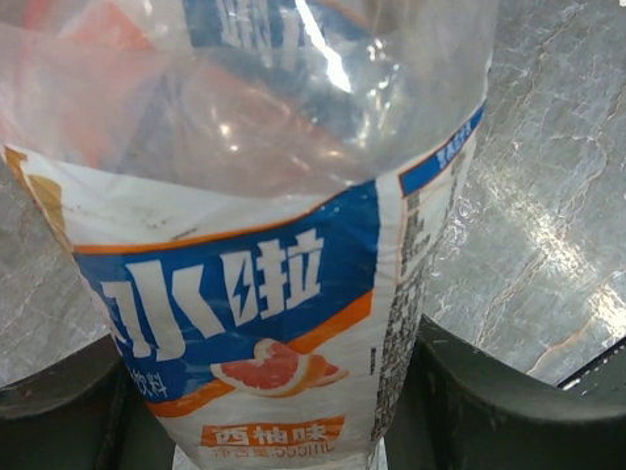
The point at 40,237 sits 33.3 cm from the camera.
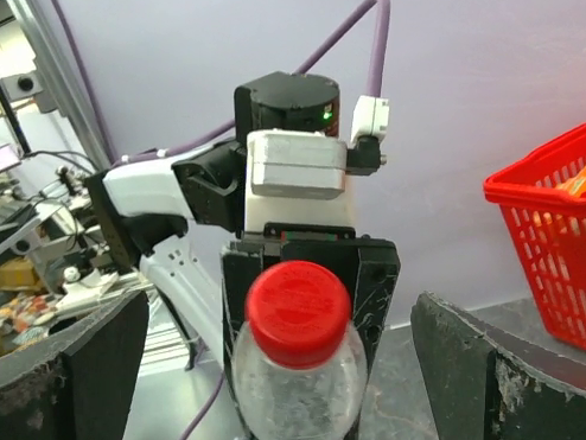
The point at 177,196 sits 42.2 cm from the camera.
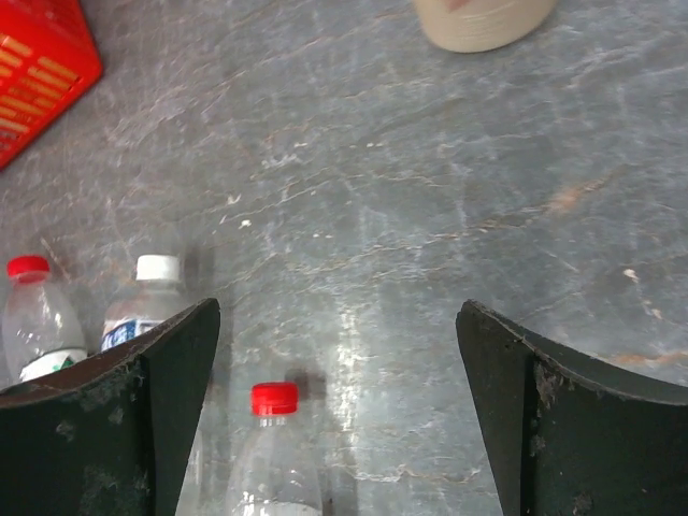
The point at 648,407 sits 5.9 cm from the camera.
